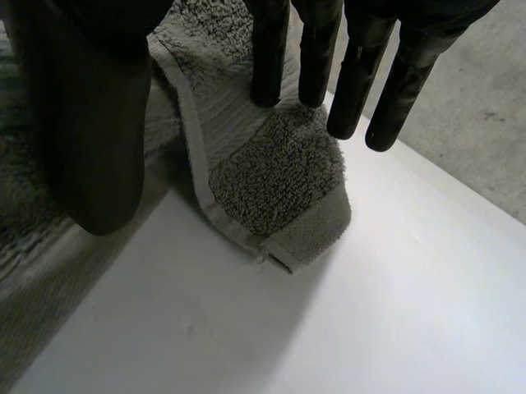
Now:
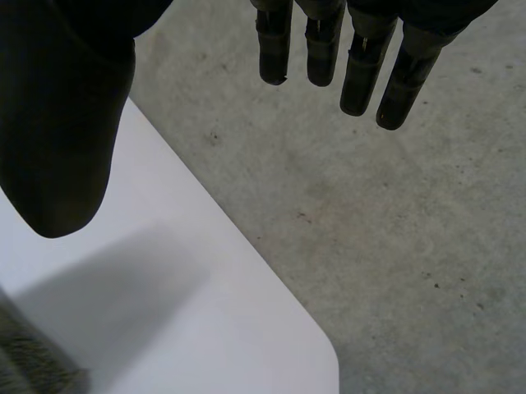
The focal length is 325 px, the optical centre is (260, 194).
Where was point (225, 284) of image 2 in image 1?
[437, 190]
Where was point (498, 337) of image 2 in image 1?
out of view
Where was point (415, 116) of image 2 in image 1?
out of view
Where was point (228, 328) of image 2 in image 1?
[465, 223]
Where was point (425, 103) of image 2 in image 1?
out of view
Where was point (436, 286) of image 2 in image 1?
out of view
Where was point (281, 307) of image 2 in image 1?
[494, 214]
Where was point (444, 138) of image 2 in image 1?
out of view
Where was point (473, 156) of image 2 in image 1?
out of view
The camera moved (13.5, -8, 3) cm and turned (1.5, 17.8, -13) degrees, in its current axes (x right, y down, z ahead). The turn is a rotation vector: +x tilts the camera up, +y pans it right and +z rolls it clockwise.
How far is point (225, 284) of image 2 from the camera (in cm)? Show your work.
Match in image 1: (437, 190)
Lens distortion: small
Without the rotation = (437, 190) rotated by (-1.5, -17.8, 13) degrees = (319, 224)
Parallax in x = 319 − 225 = 94 px
Pixels from centre = 319 − 260 = 59 px
Depth = (focal length × move right − pixels from centre × move ahead) ÷ parallax = (325 × 13.5 − 59 × 3) ÷ 94 = (4387.5 − 177) ÷ 94 = 4210.5 ÷ 94 = 44.8 cm
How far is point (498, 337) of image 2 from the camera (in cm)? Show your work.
Match in image 1: out of view, so can't triangulate
Depth ≈ 52.8 cm
